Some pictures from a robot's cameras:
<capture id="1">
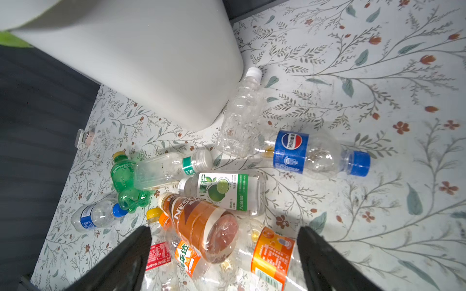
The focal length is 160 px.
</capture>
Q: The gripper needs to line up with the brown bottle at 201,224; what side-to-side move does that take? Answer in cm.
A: left by 2.5 centimeters
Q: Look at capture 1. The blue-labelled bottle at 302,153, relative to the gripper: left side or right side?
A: right
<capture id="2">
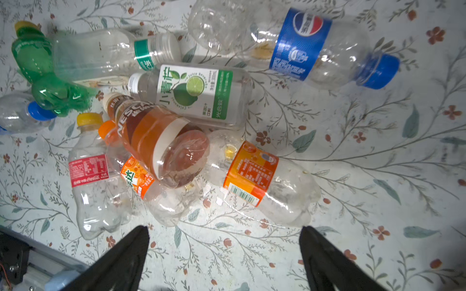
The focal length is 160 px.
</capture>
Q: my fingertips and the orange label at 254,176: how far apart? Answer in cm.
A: around 7.3 centimeters
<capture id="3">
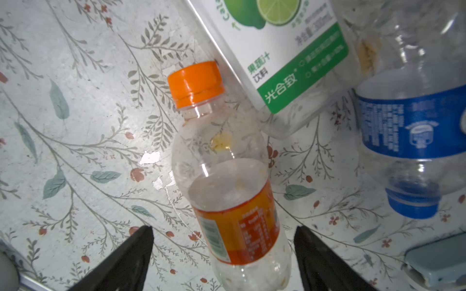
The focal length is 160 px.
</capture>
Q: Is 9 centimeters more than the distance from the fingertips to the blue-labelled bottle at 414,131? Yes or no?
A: no
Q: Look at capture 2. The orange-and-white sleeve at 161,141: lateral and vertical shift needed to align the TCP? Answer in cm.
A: left by 5.1 centimeters / up by 2.7 centimeters
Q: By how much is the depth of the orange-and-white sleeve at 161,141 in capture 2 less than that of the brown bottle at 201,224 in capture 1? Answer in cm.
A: 5.4 centimeters
